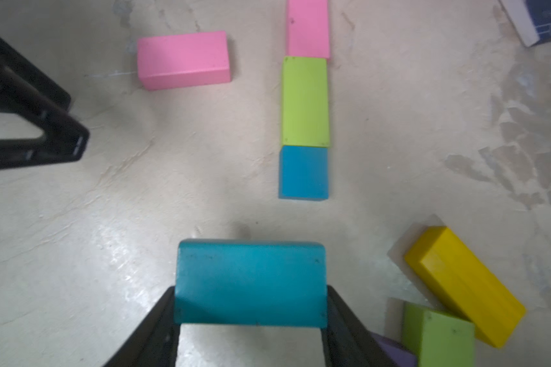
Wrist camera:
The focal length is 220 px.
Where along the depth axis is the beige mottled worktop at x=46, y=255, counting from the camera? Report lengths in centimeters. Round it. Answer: ~13 cm
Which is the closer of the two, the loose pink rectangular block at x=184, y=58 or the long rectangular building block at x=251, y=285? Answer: The long rectangular building block
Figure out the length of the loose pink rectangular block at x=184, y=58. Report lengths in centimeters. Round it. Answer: ~6 cm
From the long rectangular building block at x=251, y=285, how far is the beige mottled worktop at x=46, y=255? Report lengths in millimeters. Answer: ~133 mm
